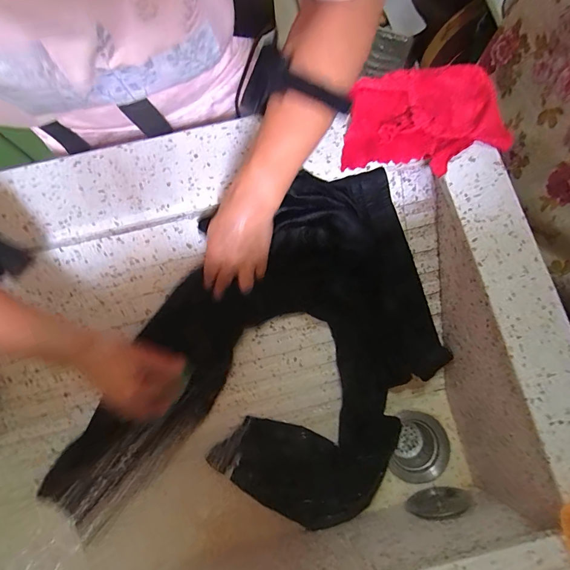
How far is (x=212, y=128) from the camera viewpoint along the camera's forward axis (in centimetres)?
45.4

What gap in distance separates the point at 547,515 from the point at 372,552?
20.3cm

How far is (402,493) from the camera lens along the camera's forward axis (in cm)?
54.4

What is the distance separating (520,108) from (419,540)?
2.040ft

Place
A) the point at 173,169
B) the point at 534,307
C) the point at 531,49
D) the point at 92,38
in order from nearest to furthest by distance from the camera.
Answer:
the point at 92,38, the point at 534,307, the point at 173,169, the point at 531,49

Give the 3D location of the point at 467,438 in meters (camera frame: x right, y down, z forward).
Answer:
(0.278, 0.234, 0.536)

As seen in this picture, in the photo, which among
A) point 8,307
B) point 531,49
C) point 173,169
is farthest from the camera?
point 531,49

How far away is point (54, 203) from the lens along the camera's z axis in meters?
0.438

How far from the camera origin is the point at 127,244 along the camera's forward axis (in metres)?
0.452

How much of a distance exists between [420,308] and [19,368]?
56.8 centimetres

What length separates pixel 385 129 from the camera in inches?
17.00

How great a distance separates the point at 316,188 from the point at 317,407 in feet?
1.108

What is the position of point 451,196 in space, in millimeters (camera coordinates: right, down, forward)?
(200, -106, 422)

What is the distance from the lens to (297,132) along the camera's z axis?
0.335m

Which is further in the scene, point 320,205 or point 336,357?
point 336,357

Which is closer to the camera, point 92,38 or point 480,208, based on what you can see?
point 92,38

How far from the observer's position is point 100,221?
43.2 centimetres

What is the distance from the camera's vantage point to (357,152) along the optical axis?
0.437 meters

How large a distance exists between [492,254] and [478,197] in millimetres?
72

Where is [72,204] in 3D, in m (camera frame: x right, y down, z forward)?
(-0.263, -0.100, 0.437)

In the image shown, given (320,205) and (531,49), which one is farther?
(531,49)

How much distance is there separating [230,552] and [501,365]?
429 millimetres

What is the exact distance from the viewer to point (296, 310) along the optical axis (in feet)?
1.637
